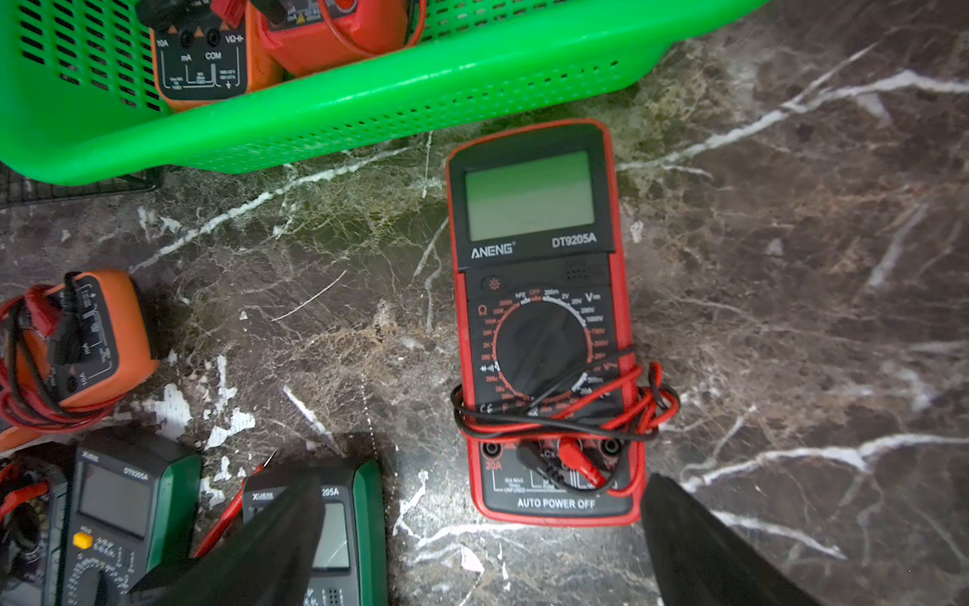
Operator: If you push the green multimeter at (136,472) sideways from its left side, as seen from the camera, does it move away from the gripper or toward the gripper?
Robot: Toward the gripper
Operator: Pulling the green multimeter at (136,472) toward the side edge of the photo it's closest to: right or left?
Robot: Left
